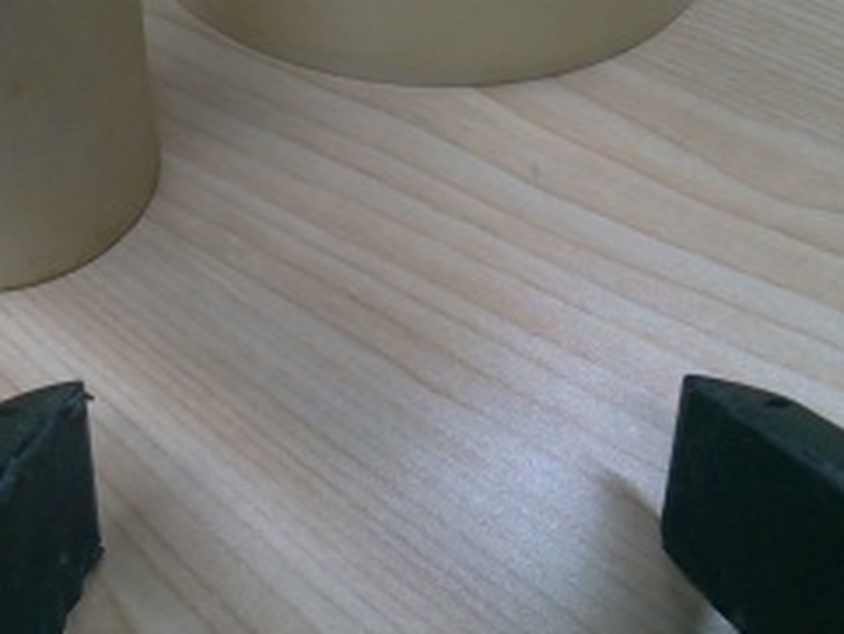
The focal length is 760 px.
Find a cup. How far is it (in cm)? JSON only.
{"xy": [414, 15], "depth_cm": 13.4}
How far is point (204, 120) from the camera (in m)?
0.141
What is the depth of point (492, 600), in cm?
9.9
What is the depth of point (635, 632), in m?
0.097
